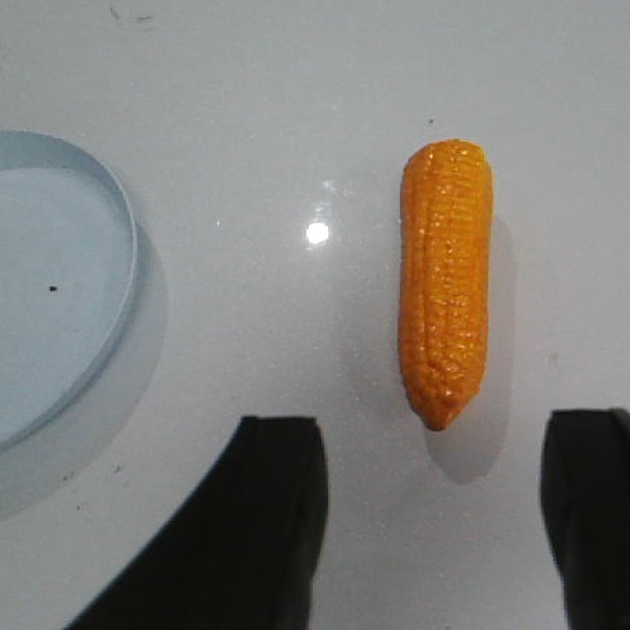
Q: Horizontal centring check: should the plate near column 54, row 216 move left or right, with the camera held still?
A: right
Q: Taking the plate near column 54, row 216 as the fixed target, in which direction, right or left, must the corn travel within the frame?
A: left
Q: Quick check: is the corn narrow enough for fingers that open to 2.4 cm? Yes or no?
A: no
